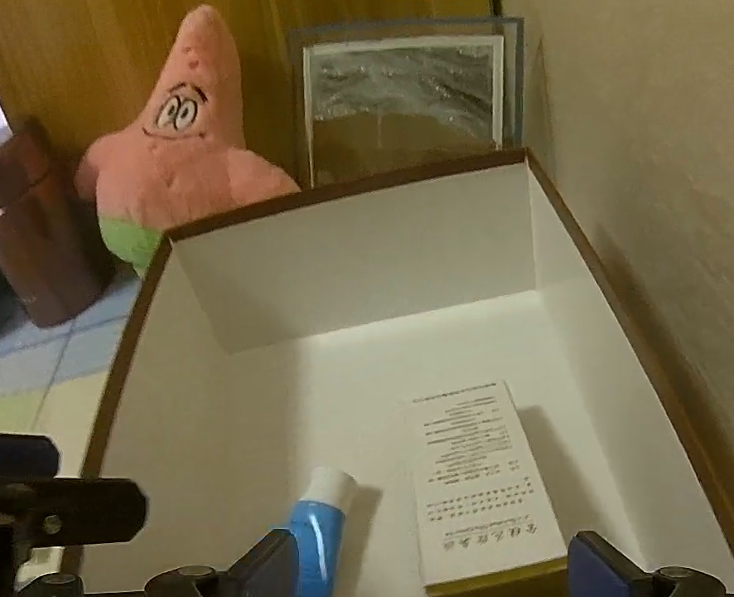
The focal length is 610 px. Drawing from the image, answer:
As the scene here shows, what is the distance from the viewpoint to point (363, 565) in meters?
0.309

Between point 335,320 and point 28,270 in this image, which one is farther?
point 28,270

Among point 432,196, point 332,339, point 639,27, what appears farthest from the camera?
point 332,339

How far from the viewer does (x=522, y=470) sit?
0.268 meters

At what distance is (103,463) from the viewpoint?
258 mm

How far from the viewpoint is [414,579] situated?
0.970ft

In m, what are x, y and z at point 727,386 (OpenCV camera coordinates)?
(0.179, 0.039, 0.269)

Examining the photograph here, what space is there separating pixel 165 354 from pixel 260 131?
12.32 inches

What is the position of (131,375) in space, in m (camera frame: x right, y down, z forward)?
(-0.125, 0.037, 0.310)

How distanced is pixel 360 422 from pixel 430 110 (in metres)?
0.274

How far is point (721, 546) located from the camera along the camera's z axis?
0.169 metres

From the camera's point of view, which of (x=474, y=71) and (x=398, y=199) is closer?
(x=398, y=199)

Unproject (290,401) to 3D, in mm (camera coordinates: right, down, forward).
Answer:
(-52, 69, 416)

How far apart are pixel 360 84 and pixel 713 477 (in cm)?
44.7

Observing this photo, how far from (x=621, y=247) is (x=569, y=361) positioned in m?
0.087

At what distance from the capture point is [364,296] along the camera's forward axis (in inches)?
17.52

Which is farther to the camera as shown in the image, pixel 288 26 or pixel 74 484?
pixel 288 26

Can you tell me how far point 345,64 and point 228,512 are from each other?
0.387 meters

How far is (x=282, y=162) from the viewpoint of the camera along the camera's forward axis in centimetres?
61.5

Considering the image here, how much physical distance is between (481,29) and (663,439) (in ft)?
1.216

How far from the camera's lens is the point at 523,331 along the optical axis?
419 mm

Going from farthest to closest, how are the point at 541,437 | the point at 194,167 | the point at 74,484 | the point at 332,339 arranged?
1. the point at 194,167
2. the point at 332,339
3. the point at 541,437
4. the point at 74,484

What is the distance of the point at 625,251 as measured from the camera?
385mm
